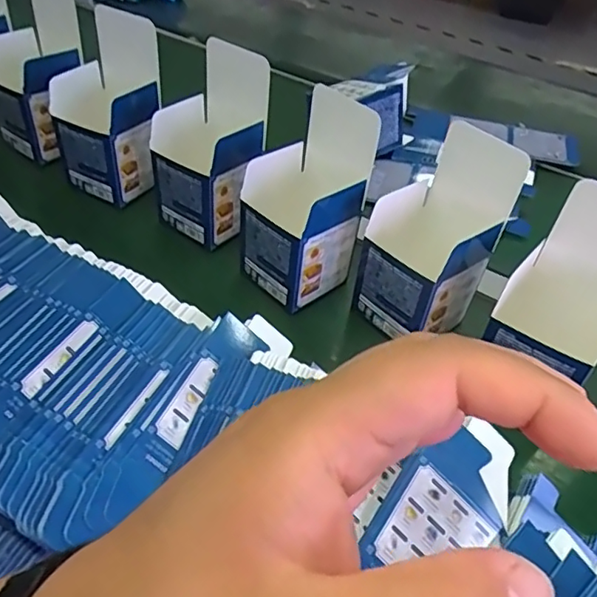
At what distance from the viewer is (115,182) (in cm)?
62.8

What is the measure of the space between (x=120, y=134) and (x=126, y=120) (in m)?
0.017

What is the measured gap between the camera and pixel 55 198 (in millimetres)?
672

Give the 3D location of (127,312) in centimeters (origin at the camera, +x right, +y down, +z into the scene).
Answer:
(-12.1, 1.0, 39.8)

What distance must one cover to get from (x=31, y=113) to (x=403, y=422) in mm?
645

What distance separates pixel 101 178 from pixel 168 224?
0.101 m

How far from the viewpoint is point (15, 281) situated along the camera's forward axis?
374 millimetres

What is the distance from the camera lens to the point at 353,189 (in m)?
0.505

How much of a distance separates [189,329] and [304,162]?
24.0 cm

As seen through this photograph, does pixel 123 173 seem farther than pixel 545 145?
No

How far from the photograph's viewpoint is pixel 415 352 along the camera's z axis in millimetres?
141

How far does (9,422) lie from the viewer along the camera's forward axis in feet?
1.097

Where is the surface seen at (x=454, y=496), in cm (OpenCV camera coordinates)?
(9.7, 12.4, 35.1)

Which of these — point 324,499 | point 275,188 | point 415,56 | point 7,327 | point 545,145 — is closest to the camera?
point 324,499

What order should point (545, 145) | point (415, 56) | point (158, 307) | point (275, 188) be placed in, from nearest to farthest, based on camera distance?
point (158, 307), point (275, 188), point (545, 145), point (415, 56)

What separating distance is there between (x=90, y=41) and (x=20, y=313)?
39.0 centimetres

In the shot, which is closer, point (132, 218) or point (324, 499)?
point (324, 499)

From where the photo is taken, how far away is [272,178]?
0.542 m

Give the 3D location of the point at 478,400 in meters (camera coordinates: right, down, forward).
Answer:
(0.043, 0.024, 0.135)

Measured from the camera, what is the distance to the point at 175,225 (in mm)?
621

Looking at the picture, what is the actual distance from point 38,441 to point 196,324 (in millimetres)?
129

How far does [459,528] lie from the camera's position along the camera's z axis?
0.343m

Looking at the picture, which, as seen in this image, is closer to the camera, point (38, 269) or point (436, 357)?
point (436, 357)
